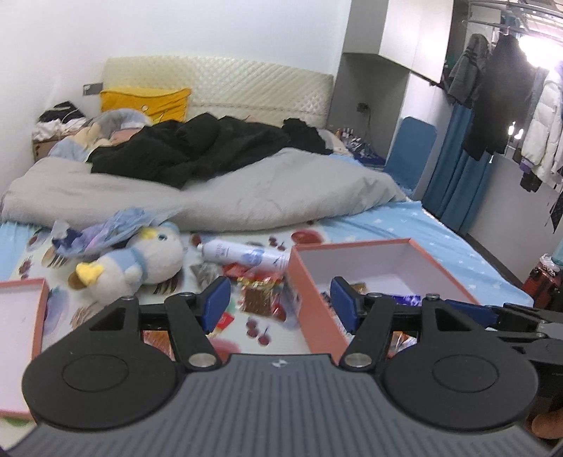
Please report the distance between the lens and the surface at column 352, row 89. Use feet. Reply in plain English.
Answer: The camera's distance to the surface at column 352, row 89 comes out to 6.7 ft.
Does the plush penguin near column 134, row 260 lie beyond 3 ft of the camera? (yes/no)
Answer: No
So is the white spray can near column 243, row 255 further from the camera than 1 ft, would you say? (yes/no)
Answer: Yes
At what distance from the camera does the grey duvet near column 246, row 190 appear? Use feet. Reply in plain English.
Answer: The range from the camera to the grey duvet near column 246, row 190 is 2.6 ft.
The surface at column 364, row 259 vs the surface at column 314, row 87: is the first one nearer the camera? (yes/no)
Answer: Yes
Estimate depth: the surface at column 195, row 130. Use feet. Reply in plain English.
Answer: Measured from the camera, the surface at column 195, row 130 is 2.9 ft away.
